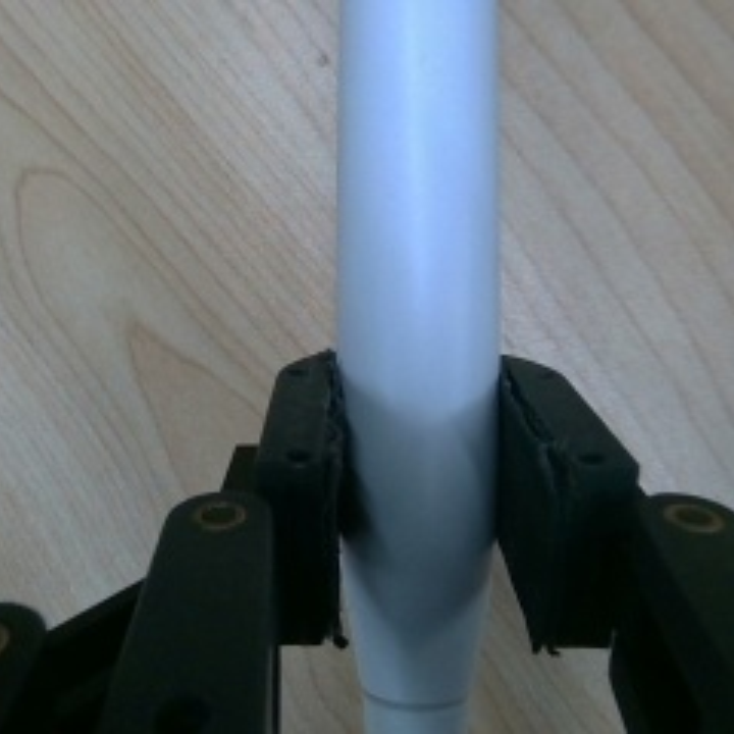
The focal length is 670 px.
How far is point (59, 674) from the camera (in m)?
0.061
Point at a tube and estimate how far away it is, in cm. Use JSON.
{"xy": [420, 230], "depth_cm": 8.6}
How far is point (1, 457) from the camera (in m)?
0.139
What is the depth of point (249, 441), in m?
0.134
